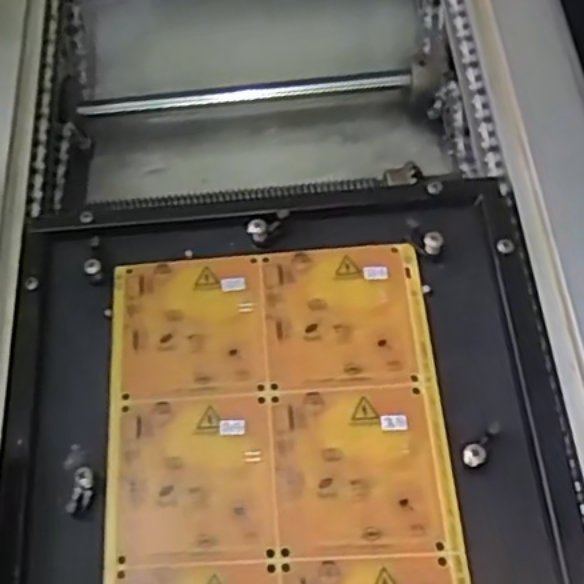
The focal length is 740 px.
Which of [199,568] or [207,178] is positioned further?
[207,178]

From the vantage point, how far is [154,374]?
0.332 metres

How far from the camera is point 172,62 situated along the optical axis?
0.590 meters

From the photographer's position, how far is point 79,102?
0.508 m

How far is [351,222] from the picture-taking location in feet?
1.221

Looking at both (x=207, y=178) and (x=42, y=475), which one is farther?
(x=207, y=178)

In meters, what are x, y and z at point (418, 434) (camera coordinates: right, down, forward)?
(0.053, 0.060, 0.319)

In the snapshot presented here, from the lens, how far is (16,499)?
316 millimetres

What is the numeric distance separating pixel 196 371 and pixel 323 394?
0.058 metres

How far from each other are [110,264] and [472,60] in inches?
8.94

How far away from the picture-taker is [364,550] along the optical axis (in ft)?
0.974

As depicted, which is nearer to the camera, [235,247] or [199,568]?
[199,568]

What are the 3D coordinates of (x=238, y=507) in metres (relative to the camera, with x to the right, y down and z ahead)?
(-0.023, 0.090, 0.305)

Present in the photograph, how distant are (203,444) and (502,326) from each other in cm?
14.5

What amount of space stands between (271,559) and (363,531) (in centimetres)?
3.9

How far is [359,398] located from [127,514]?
11.1cm

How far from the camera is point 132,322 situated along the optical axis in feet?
1.131

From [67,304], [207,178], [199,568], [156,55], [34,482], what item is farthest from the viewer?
[156,55]

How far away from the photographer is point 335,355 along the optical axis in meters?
0.336

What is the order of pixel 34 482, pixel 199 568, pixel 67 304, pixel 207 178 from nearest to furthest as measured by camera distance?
1. pixel 199 568
2. pixel 34 482
3. pixel 67 304
4. pixel 207 178

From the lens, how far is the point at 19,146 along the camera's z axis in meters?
0.379

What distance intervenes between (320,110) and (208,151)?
3.34 inches

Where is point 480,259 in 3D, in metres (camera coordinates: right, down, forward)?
(0.087, -0.015, 0.358)
